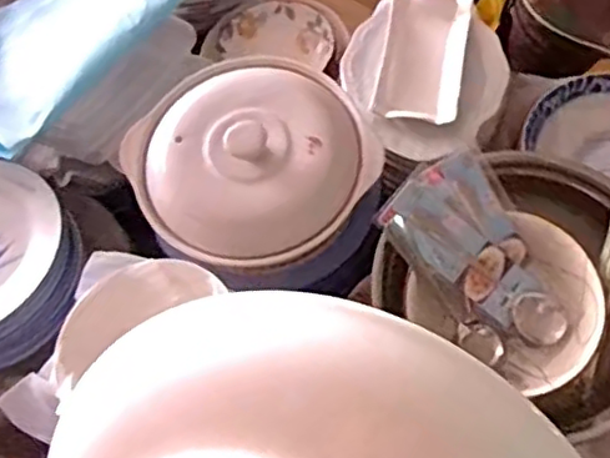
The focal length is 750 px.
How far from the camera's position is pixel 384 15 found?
95.6 centimetres

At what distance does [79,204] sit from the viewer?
0.907 metres

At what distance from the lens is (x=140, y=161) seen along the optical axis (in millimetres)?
769

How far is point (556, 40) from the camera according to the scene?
0.970 meters

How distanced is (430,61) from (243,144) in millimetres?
319

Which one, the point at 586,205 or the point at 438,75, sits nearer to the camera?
the point at 586,205

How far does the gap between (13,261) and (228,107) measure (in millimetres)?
262

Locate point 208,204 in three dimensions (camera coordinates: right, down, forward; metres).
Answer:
(-0.093, -0.025, 0.728)

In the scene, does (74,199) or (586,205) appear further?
(74,199)

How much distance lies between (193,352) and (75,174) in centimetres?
66.9

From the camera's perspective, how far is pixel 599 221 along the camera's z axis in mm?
698

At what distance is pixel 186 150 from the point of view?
2.416 ft

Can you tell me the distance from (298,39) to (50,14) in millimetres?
318

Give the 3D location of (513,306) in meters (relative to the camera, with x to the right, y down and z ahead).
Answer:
(0.196, 0.072, 0.703)

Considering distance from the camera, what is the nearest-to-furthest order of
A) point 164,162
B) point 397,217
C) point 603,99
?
point 397,217, point 164,162, point 603,99

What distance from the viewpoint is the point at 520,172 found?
72.2cm

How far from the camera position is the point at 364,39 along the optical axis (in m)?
0.951

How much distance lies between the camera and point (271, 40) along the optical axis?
1.009 metres

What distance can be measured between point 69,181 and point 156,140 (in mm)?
185

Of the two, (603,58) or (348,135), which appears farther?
(603,58)

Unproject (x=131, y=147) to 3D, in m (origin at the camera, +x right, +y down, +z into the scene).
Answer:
(-0.179, -0.085, 0.773)

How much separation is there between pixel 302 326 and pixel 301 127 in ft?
1.557

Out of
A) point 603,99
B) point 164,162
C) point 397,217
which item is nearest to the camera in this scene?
point 397,217
